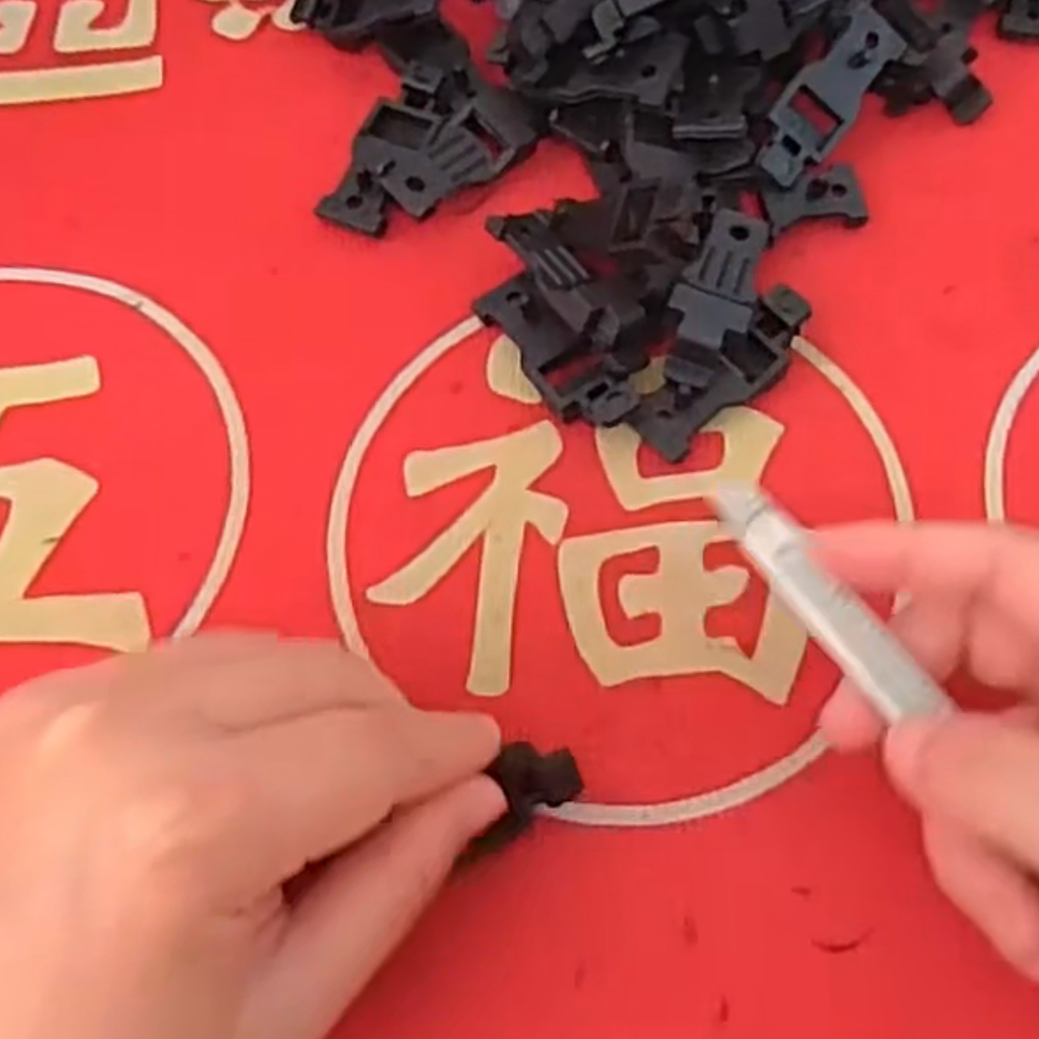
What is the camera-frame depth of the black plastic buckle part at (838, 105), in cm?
31.2
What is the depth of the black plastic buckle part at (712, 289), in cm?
28.8
